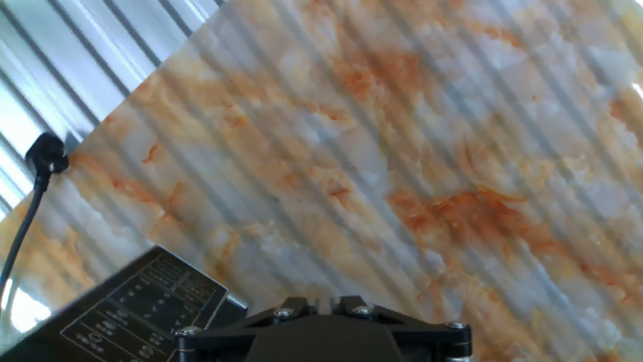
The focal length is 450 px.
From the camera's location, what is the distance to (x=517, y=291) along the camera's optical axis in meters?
0.457

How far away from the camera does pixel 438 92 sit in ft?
1.420

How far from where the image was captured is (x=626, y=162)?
44.4 centimetres

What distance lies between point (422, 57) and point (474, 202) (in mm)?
148

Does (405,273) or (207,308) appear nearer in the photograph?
(207,308)

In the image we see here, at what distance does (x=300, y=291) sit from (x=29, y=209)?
26.6 centimetres

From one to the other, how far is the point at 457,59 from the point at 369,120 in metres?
0.100

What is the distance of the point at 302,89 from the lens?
0.431 metres

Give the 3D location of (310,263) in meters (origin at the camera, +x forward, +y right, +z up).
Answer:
(0.451, -0.015, -0.076)

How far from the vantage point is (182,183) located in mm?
439

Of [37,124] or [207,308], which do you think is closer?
[207,308]

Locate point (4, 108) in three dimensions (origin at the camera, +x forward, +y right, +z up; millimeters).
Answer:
(429, -304, 75)

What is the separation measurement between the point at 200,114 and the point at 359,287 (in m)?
0.229

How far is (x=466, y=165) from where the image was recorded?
1.448ft

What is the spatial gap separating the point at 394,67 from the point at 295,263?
0.697ft

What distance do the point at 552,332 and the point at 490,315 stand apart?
0.066m

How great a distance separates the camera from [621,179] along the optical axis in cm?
44.6

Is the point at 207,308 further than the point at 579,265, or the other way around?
the point at 579,265

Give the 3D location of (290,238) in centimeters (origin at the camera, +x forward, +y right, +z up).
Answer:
(44.8, -3.4, -5.1)

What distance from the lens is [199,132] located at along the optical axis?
43.3 cm

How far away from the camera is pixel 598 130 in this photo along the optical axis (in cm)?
44.0
